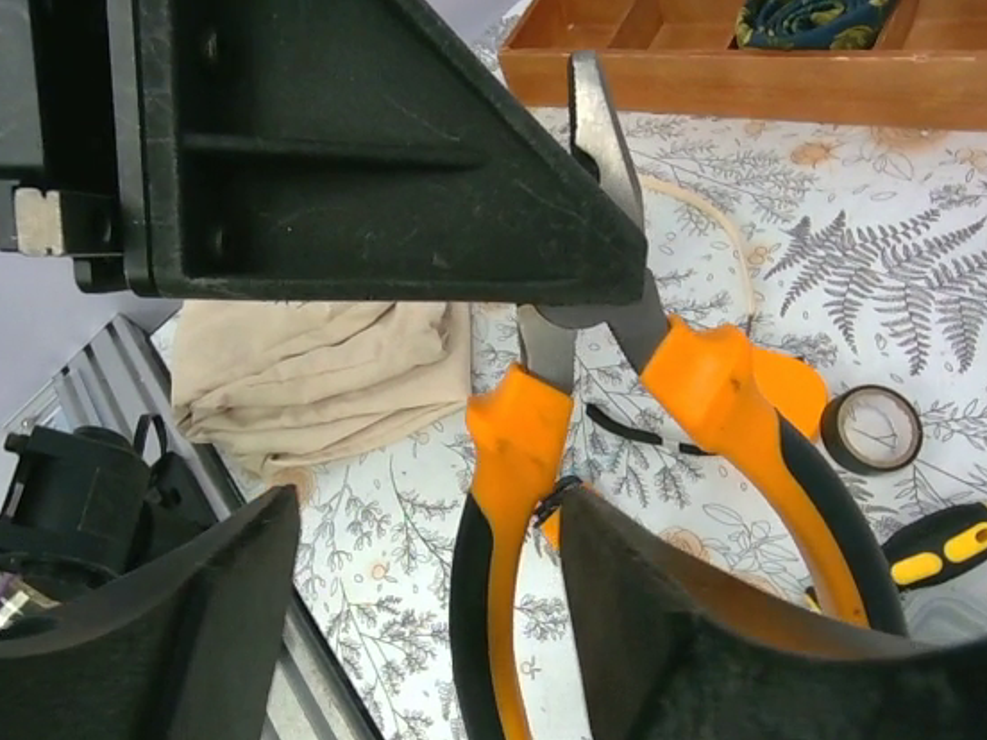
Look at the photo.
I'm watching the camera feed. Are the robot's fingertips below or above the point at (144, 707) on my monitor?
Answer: The robot's fingertips appear above the point at (144, 707) in the image.
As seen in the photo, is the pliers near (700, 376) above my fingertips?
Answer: Yes.
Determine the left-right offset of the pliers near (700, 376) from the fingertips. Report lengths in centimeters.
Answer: The lateral offset of the pliers near (700, 376) from the gripper fingertips is 5.0 centimeters to the right.
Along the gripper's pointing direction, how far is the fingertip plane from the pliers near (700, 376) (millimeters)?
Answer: The approach depth from the fingertips to the pliers near (700, 376) is about 5 millimeters.
